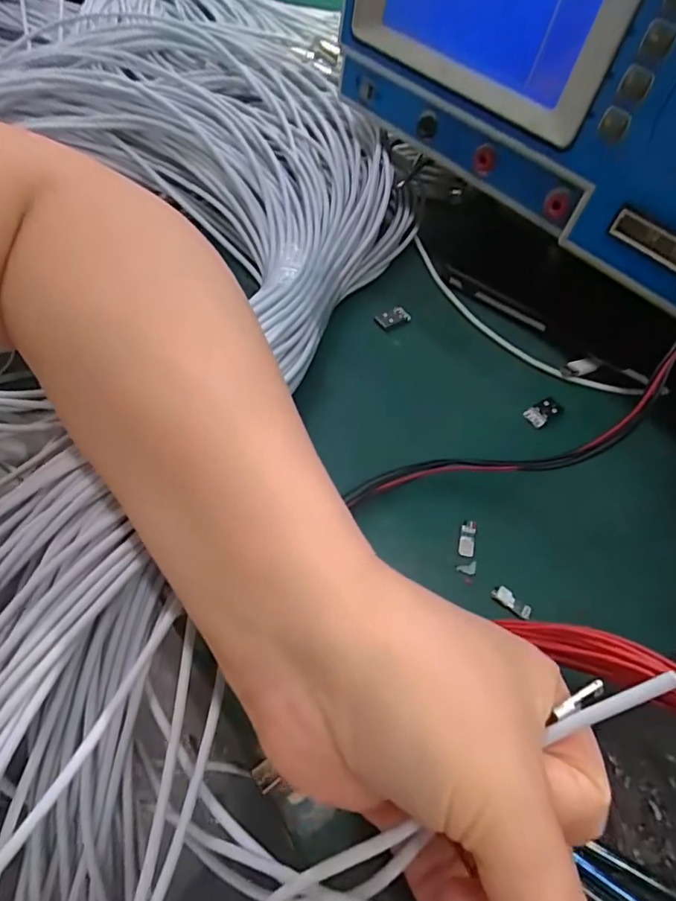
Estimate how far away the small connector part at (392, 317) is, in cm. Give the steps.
Edge pixels: (377, 325), (407, 312)
Physical size ≈ 2.0 cm
Apparent size = √((407 - 377)² + (325 - 312)²) = 33 px
Focal length ≈ 520 px
Depth = focal length · physical size / apparent size = 520 · 2.0 / 33 = 31.5 cm
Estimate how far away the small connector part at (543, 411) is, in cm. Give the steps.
Edge pixels: (528, 423), (556, 402)
Physical size ≈ 2.0 cm
Apparent size = √((556 - 528)² + (423 - 402)²) = 35 px
Depth = focal length · physical size / apparent size = 520 · 2.0 / 35 = 29.7 cm
